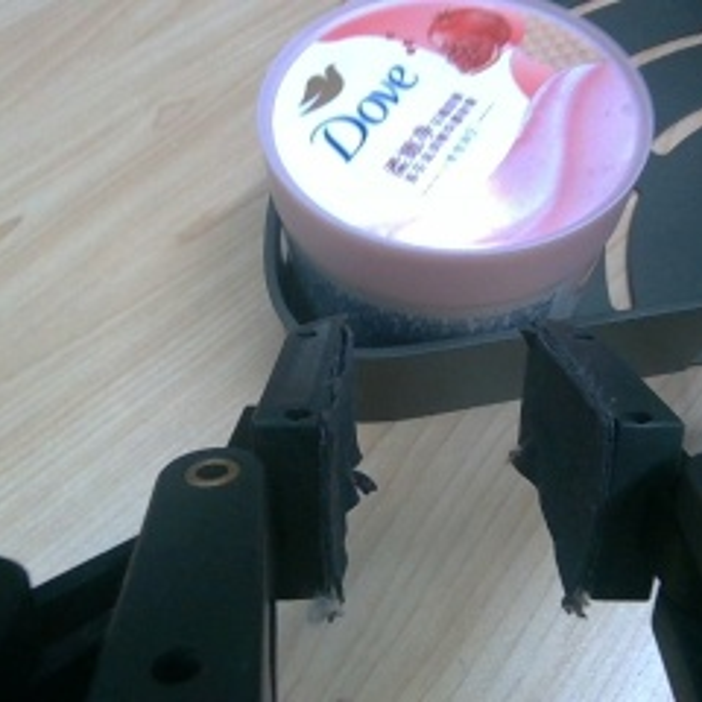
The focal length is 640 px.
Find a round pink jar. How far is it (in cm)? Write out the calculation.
Location: (454, 112)
Edges: (269, 189), (651, 131)
Size in pixels = sqrt((651 - 269)**2 + (189 - 131)**2) = 386 px
Actual size ~ 9.2 cm
Distance from the camera = focal length * actual size / size in pixels = 640 * 9.2 / 386 = 15.3 cm
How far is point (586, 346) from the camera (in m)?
0.090
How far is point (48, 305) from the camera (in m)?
0.216
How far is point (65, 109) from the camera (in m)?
0.264
